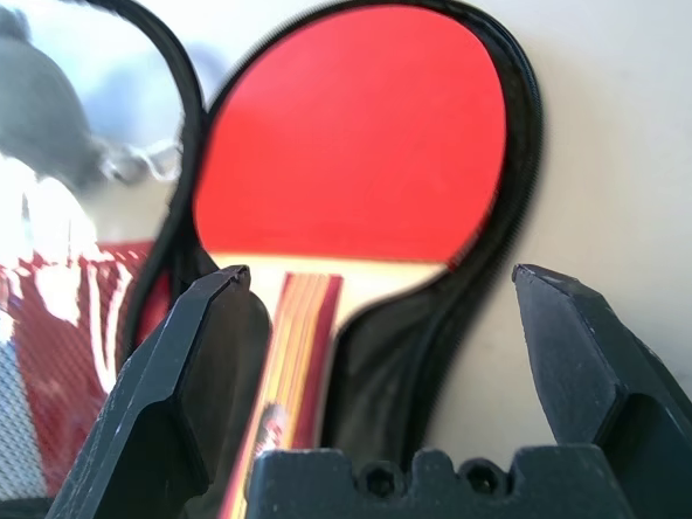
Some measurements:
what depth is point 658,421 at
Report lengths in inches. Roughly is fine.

3 in.

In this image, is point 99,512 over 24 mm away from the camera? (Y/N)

Y.

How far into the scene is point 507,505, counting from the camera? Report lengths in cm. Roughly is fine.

6 cm.

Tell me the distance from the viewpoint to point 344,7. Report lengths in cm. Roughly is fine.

25 cm.

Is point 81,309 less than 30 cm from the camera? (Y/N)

Y.

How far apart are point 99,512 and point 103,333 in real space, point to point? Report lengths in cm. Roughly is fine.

19 cm.

